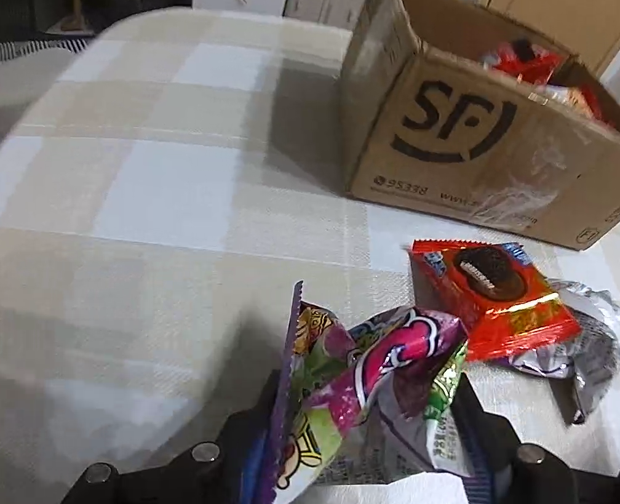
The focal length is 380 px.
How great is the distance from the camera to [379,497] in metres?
0.157

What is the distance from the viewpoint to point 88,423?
0.152 m

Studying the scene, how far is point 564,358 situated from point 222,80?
35.9 centimetres

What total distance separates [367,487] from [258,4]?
178.1 cm

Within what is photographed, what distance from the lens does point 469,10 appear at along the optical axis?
286mm

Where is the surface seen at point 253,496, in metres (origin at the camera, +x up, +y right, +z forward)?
(-0.054, -0.015, 0.072)

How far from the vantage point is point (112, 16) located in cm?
138.4

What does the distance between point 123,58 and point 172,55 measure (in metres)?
0.055

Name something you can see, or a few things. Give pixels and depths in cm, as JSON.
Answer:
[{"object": "box", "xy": [477, 167], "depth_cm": 22.8}, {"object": "tabletop", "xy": [133, 192], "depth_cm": 23.7}]

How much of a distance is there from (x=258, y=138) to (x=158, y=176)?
8.4 cm

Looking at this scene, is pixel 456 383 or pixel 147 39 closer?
pixel 456 383

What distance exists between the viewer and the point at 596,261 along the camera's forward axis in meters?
0.294

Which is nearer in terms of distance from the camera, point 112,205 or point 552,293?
point 552,293

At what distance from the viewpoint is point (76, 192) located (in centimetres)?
22.8

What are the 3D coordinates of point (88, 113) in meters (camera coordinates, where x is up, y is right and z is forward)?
(0.123, -0.199, 0.276)

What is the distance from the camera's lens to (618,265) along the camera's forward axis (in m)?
0.302

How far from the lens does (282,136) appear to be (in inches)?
11.58

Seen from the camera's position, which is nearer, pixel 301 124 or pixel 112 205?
pixel 112 205
